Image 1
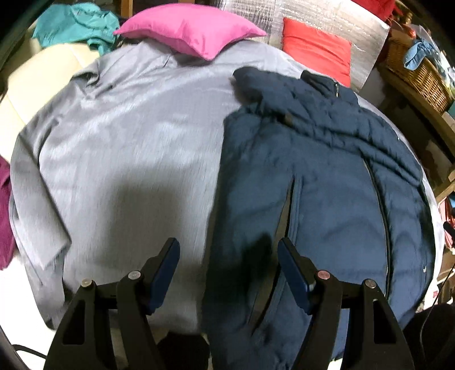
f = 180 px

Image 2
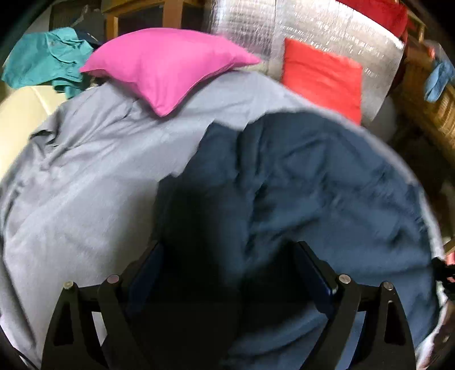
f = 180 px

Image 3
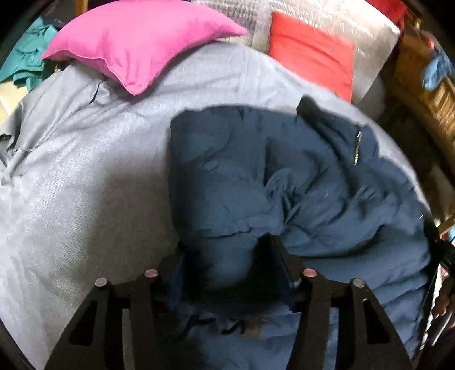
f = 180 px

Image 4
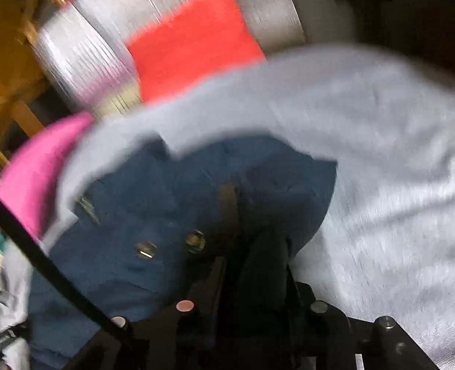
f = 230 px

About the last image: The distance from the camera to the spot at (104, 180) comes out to 11.1 in.
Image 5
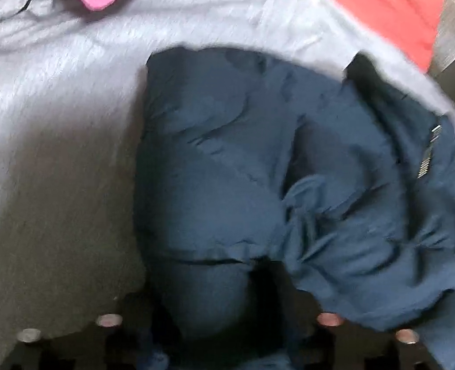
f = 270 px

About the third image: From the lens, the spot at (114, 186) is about 5.9 in away.
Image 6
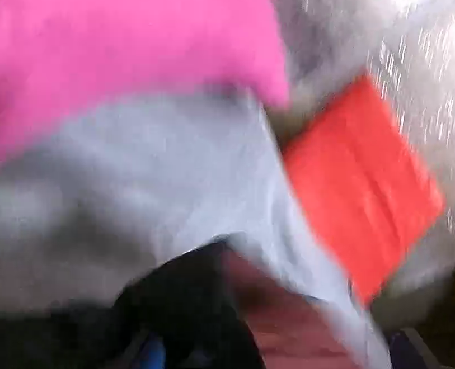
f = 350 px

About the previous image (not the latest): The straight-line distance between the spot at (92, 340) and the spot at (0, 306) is 3.3 in.
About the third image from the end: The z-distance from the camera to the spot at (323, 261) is 5.5 in.
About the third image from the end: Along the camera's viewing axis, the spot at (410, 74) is 9.4 in out.
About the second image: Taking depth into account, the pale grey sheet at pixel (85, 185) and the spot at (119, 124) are 7.4 in apart.
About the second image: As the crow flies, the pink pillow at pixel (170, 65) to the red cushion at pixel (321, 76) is 24.4 in.
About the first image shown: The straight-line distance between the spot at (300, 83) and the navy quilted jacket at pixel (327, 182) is 12.2 in.
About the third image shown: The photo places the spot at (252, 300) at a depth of 3.5 in.
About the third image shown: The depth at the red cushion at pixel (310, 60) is 17.9 in.
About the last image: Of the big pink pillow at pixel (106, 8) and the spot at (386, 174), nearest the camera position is the big pink pillow at pixel (106, 8).
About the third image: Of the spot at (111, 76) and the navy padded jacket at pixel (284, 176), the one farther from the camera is the spot at (111, 76).
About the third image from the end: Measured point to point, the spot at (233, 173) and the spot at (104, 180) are 7.7 in apart.
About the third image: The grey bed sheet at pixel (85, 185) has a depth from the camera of 5.6 in.
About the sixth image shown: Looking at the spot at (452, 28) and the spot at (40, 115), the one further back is the spot at (452, 28).
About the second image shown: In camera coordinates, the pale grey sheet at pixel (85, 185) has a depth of 7.9 in.
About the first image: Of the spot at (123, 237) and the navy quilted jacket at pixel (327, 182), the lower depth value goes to the spot at (123, 237).
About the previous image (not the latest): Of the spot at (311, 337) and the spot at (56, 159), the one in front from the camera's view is the spot at (311, 337).
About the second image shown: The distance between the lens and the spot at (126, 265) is 5.7 in.
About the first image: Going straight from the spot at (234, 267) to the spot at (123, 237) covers 4.4 in.
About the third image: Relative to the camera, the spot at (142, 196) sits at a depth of 6.0 in.
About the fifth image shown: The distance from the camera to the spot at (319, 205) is 5.6 in.
